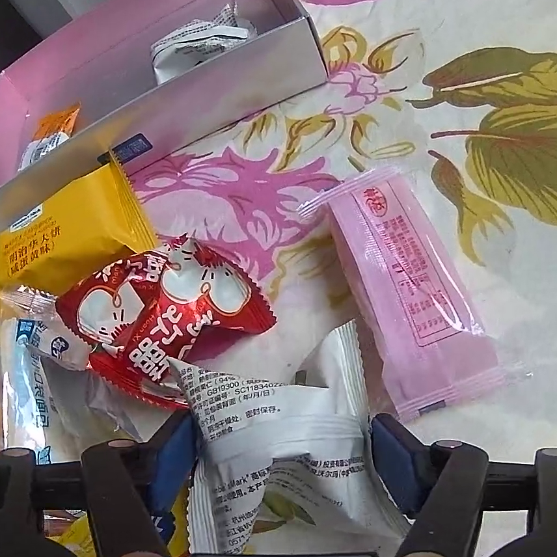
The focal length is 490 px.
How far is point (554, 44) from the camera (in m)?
0.216
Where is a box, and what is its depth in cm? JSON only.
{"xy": [155, 121], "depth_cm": 24.5}
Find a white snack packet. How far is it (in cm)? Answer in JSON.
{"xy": [285, 446], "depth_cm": 11.7}
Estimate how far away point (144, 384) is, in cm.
18.7
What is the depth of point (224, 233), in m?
0.231
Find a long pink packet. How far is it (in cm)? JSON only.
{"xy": [408, 303], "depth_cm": 16.1}
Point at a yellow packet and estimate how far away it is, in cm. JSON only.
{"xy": [64, 231], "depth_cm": 22.4}
